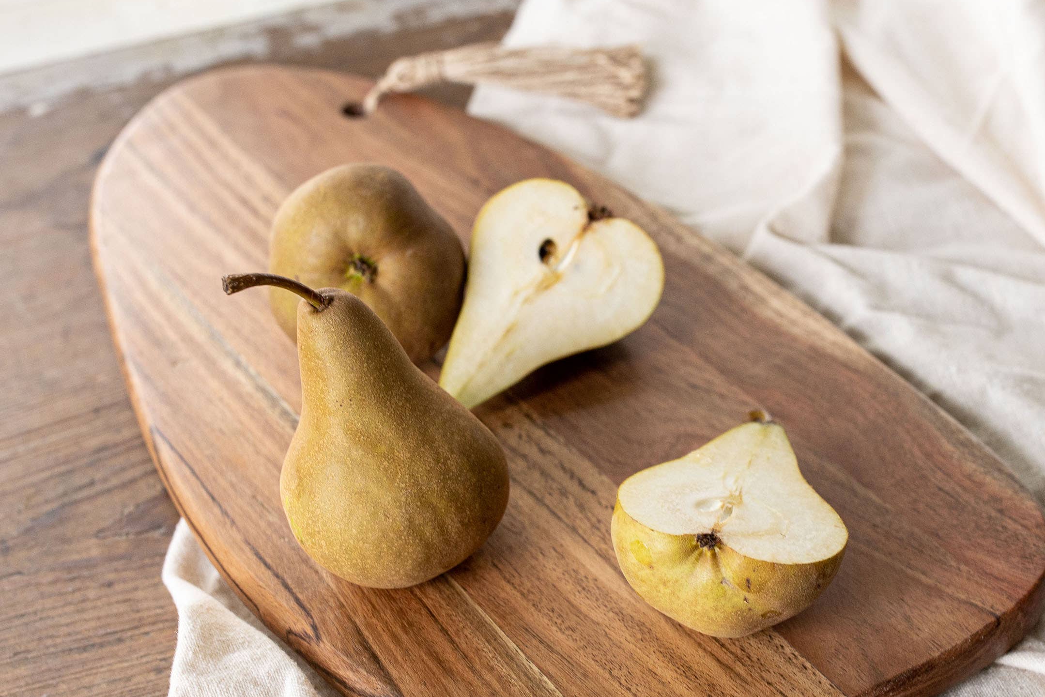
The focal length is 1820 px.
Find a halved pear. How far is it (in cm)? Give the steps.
Location: (728, 534)
Opposite edges: (614, 539), (846, 528)
Span in pixels = √((846 − 614)² + (539 − 528)²) = 232 px
True span ≈ 6.8 cm
Distance = focal length × true span ÷ span in pixels = 1820 × 6.8 ÷ 232 = 53.3 cm
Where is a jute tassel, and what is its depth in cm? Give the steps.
Location: (527, 72)
Opposite edges: (387, 72), (645, 76)
Span in pixels = √((645 − 387)² + (76 − 72)²) = 258 px
True span ≈ 11.4 cm
Distance = focal length × true span ÷ span in pixels = 1820 × 11.4 ÷ 258 = 80.4 cm
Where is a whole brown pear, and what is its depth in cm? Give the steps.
Location: (380, 451)
Opposite edges: (278, 276), (436, 574)
Span in pixels = √((436 − 278)² + (574 − 276)²) = 337 px
True span ≈ 9.9 cm
Distance = focal length × true span ÷ span in pixels = 1820 × 9.9 ÷ 337 = 53.5 cm
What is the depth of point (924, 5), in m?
0.799
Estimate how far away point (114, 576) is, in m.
0.584
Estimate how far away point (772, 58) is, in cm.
79.9
